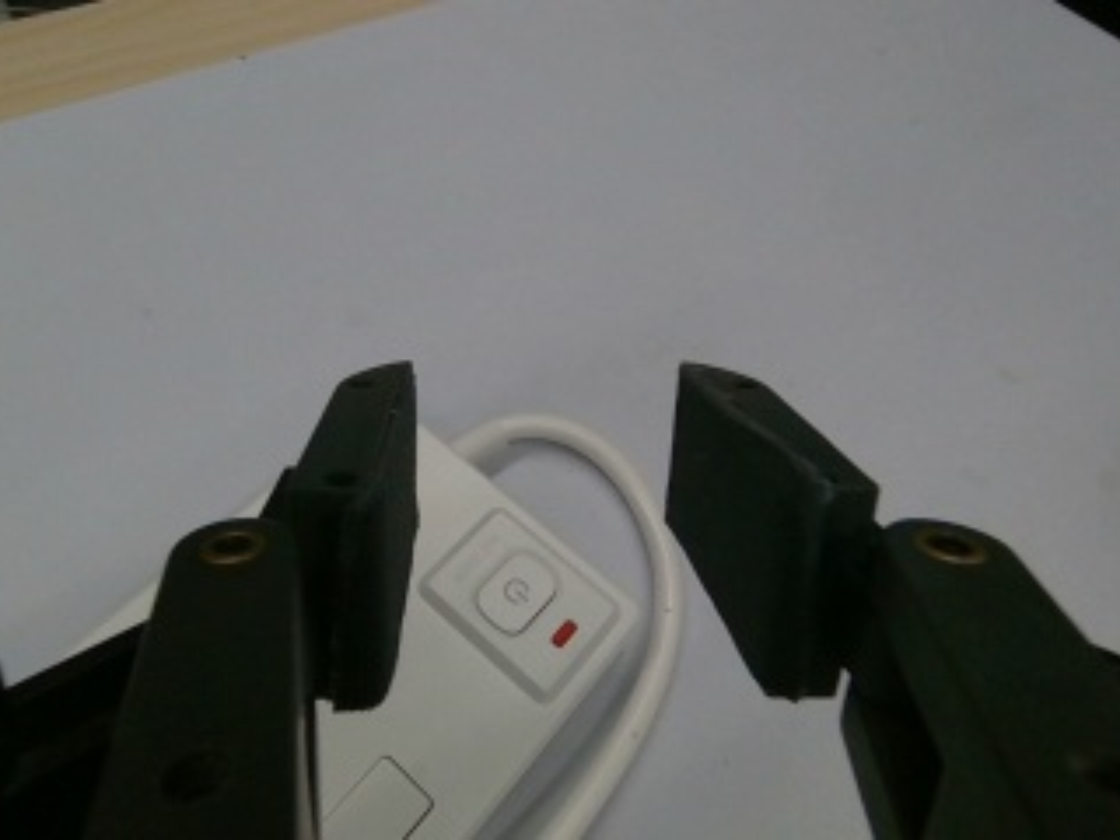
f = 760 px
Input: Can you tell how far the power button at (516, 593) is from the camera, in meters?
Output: It's about 0.170 m away.
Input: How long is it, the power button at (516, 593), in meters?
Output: Probably 0.017 m.
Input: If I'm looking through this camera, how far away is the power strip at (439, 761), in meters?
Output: 0.153 m from the camera.
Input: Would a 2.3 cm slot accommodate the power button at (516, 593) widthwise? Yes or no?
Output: yes
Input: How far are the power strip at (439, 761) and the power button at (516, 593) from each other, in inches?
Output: Close to 1.5 in.
